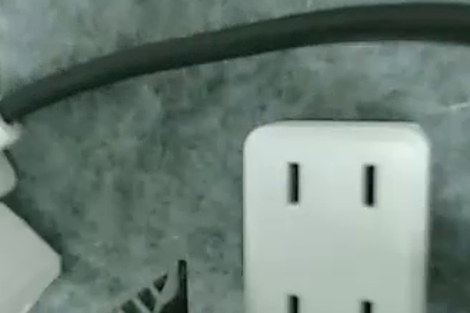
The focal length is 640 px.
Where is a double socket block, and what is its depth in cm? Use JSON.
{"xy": [336, 262], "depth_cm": 10.6}
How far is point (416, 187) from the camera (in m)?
0.100
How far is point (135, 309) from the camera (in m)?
0.106
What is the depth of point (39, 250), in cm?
14.0
